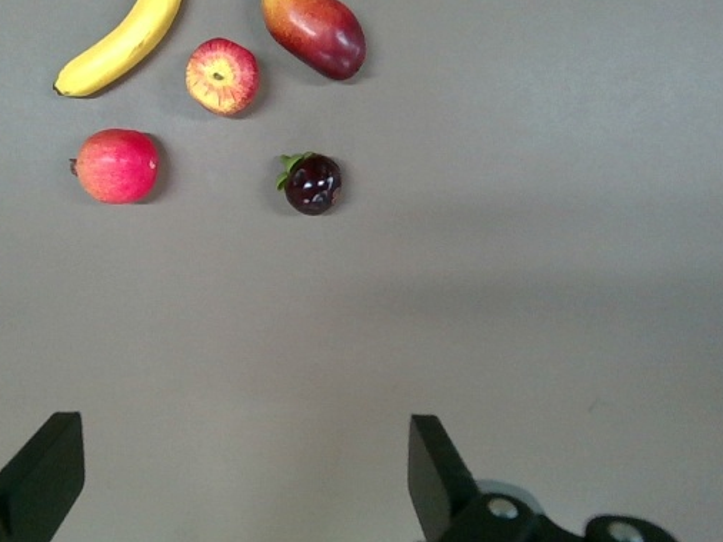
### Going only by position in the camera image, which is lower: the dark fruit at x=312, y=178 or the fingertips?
The fingertips.

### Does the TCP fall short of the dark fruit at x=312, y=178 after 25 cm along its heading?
Yes.

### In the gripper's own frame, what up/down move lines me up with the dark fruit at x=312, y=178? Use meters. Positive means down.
-0.083

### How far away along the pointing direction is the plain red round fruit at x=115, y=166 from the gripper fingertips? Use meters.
0.376

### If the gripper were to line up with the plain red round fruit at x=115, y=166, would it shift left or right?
left

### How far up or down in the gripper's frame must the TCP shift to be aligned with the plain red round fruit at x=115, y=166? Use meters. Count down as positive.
-0.094

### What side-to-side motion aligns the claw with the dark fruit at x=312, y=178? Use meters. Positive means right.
+0.041

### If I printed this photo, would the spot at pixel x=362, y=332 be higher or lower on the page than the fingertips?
Higher.

